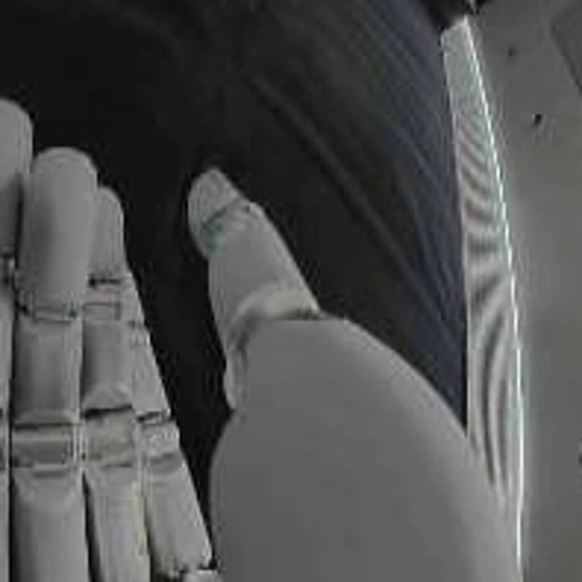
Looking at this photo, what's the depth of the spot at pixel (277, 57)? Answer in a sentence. It's 1.1 meters away.
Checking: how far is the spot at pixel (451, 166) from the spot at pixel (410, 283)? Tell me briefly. Just about 1.1 meters.
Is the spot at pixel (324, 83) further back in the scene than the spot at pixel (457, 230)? No
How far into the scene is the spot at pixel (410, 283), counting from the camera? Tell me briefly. Estimated at 1.4 meters.
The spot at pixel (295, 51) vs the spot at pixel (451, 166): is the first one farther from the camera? No
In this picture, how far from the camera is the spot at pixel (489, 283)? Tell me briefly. 1.9 meters from the camera.
